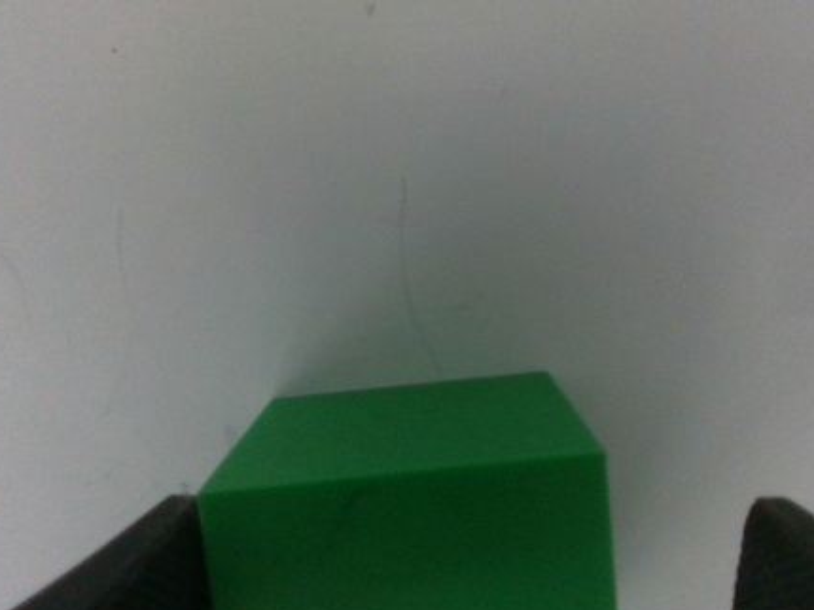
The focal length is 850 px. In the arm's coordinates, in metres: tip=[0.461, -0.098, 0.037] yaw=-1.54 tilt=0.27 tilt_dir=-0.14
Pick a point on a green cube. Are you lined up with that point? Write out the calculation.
Green cube: at (411, 525)
Spot straight below the gripper: (468, 576)
Error right in the image ≈ -0.009 m
Error up in the image ≈ 0.012 m
Image right, in the arm's axes = (cos(yaw), sin(yaw)) = (cos(-1.54), sin(-1.54)) = (0.031, -1.000)
Image up, in the arm's axes = (-sin(yaw), cos(yaw)) = (1.000, 0.031)
Move = error right × image right + error up × image up = -0.009 × (0.031, -1.000) + 0.012 × (1.000, 0.031) = (0.012, 0.009) m
Target = tip + move = (0.461, -0.098) + (0.012, 0.009) = (0.473, -0.089) m
Distance to move = √(0.012² + 0.009²) = 0.015 m
Lined up (within 0.02 m)? 0.015 < 0.02, so yes
